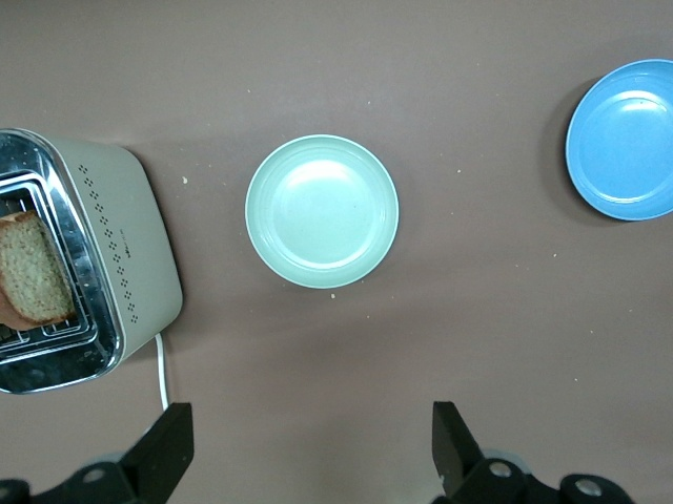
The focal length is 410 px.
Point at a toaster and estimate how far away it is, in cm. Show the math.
Position in the image: (87, 189)
Edge pixels: (91, 143), (91, 379)
Apparent size = 379 − 143 = 236 px
Real size ≈ 24.8 cm
Distance = focal length × real size ÷ apparent size = 410 × 24.8 ÷ 236 = 43.1 cm
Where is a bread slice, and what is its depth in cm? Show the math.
Position in the image: (36, 296)
Edge pixels: (37, 214), (37, 327)
Apparent size = 327 − 214 = 113 px
Real size ≈ 10.5 cm
Distance = focal length × real size ÷ apparent size = 410 × 10.5 ÷ 113 = 38.1 cm
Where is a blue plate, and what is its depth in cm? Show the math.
Position in the image: (620, 131)
Edge pixels: (619, 68), (619, 217)
Apparent size = 217 − 68 = 149 px
Real size ≈ 18.6 cm
Distance = focal length × real size ÷ apparent size = 410 × 18.6 ÷ 149 = 51.2 cm
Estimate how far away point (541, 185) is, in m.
0.543
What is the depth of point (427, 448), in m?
0.612
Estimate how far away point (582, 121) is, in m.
0.515
